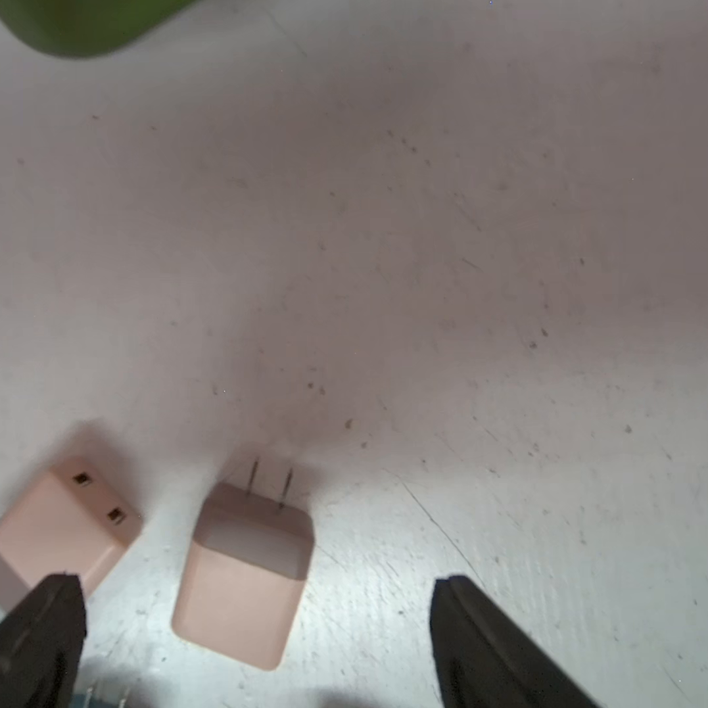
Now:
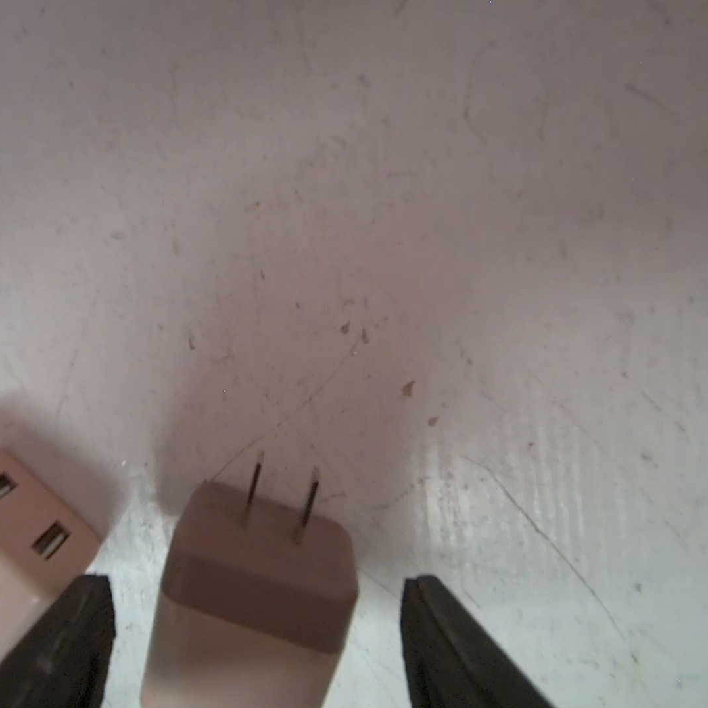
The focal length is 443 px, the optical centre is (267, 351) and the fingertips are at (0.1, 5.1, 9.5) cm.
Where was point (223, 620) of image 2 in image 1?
[233, 550]
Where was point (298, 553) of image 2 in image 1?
[278, 519]
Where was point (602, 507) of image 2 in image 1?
[469, 504]
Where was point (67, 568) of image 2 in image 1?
[127, 533]
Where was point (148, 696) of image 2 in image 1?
[178, 616]
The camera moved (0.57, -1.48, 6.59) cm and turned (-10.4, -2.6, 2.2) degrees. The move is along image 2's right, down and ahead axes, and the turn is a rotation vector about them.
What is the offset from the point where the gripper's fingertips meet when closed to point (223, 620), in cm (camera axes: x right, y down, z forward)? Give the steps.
In image 1: (233, 550)
Lens distortion: small
With the camera's turn undone = (233, 550) rotated by (10.4, 2.6, -2.2) degrees = (260, 460)
Parallax in y = 460 - 620 = -160 px
Pixels from centre = 460 - 351 = 109 px
Depth = (focal length * move down - pixels from centre * move ahead) / parallax = (443 * (-1.48) - 109 * 6.59) / (-160) = (-655.64 - 718.31) / (-160) = -1373.95 / (-160) = 8.6 cm
Right of the camera ~ -0.8 cm
Down from the camera ~ 4.8 cm
Offset = (right, down, depth) - fingertips = (-0.8, 4.8, 8.6) - (0.1, 5.1, 9.5) = (-0.9, -0.3, -0.9) cm
Is that point where the fingertips would close? yes
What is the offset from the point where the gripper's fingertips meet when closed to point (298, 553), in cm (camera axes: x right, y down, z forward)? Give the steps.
In image 1: (278, 519)
Lens distortion: small
With the camera's turn undone = (278, 519) rotated by (10.4, 2.6, -2.2) degrees = (302, 431)
Parallax in y = 431 - 553 = -122 px
Pixels from centre = 431 - 351 = 80 px
Depth = (focal length * move down - pixels from centre * move ahead) / parallax = (443 * (-1.48) - 80 * 6.59) / (-122) = (-655.64 - 527.2) / (-122) = -1182.84 / (-122) = 9.7 cm
Right of the camera ~ 0.7 cm
Down from the camera ~ 4.1 cm
Offset = (right, down, depth) - fingertips = (0.7, 4.1, 9.7) - (0.1, 5.1, 9.5) = (0.6, -1.0, 0.2) cm
Is that point where the fingertips would close? maybe
